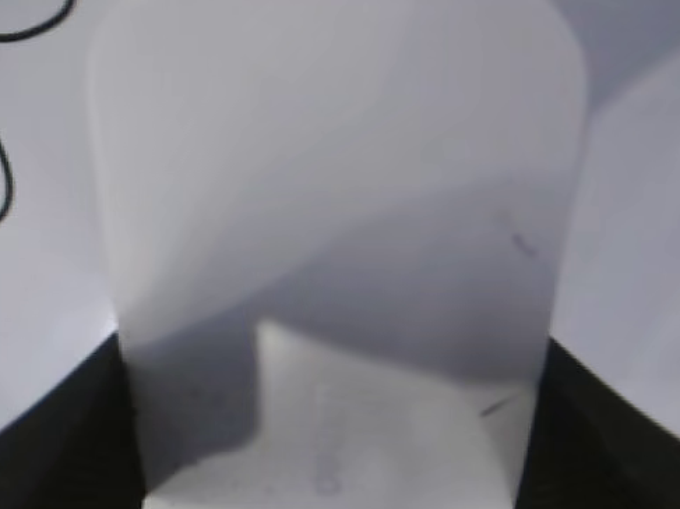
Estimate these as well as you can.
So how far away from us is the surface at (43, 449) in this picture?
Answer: Approximately 3.1 inches.
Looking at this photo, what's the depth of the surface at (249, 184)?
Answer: Approximately 3.7 inches.
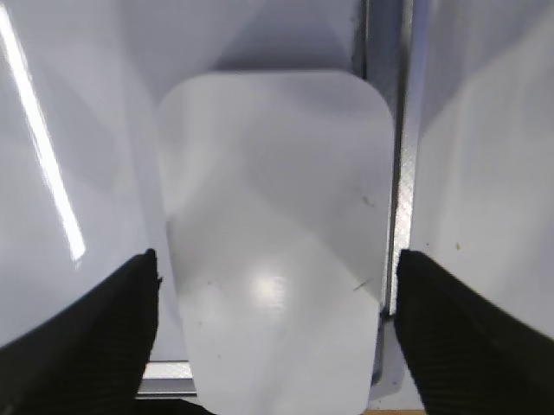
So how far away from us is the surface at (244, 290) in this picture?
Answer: Approximately 5.1 inches.
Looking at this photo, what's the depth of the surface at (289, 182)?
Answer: Approximately 4.6 inches.
